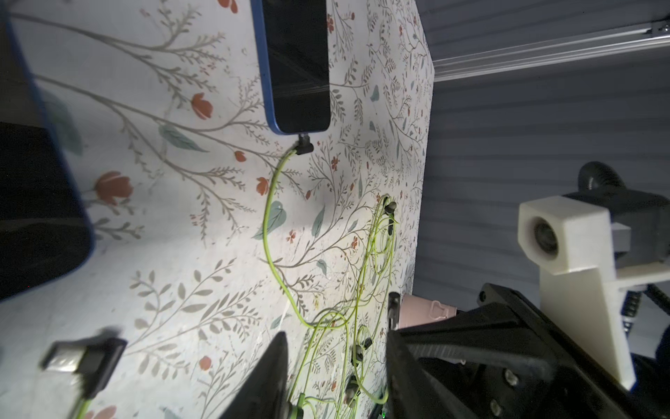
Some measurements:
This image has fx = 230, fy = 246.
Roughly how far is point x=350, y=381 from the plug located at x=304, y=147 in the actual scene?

30.5 cm

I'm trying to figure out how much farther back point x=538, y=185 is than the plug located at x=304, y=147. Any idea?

38.0 cm

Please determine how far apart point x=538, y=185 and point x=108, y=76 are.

74.9 cm

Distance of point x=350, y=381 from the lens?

32.4 cm

